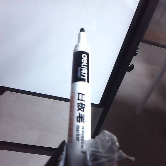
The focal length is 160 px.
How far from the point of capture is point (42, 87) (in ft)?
1.728

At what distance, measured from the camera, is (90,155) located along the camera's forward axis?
8.2 cm

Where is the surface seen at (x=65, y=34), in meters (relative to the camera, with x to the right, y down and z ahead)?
(-0.046, -0.126, 0.410)

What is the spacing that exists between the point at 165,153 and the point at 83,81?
1512mm

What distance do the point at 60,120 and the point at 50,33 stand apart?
1046 mm

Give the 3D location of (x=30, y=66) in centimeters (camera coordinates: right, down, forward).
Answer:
(-15.5, -4.9, 47.8)

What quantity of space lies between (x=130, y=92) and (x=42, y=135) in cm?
109.8

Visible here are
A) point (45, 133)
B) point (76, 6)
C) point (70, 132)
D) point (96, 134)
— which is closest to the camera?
point (70, 132)

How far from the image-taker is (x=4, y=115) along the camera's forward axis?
1.285 meters

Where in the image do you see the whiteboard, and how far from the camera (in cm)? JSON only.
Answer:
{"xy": [33, 41], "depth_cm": 42.9}

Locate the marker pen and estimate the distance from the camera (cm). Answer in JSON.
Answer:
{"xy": [80, 93], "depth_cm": 10.8}

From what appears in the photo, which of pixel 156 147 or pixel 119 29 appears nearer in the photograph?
pixel 119 29

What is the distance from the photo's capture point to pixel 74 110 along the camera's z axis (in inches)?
4.03

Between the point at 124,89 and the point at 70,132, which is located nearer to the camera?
the point at 70,132

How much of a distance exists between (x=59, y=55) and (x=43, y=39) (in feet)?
0.189

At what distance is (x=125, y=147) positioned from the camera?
1.272 m

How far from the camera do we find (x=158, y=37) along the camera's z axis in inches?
120.11

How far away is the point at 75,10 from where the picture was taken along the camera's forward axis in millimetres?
373

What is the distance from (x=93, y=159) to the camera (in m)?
0.081
